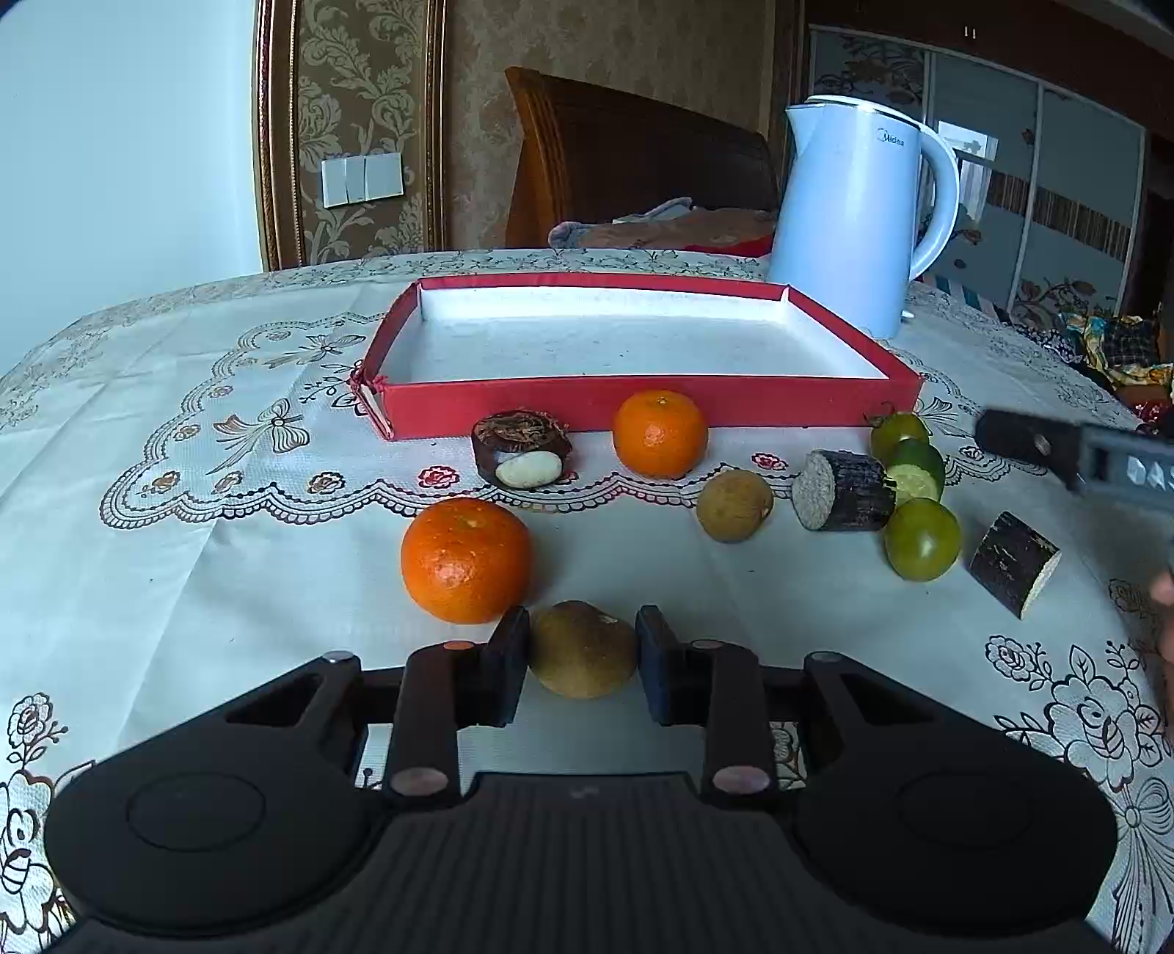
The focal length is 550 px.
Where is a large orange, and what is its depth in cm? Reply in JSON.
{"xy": [465, 559], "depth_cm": 15.9}
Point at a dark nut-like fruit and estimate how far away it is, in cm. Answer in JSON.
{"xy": [523, 458], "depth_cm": 22.2}
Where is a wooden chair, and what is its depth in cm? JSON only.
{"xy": [630, 158], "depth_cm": 136.4}
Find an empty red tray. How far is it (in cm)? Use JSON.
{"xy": [599, 339], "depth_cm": 37.8}
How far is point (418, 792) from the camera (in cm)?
5.8
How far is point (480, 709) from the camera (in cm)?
9.9
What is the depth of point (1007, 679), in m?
0.148
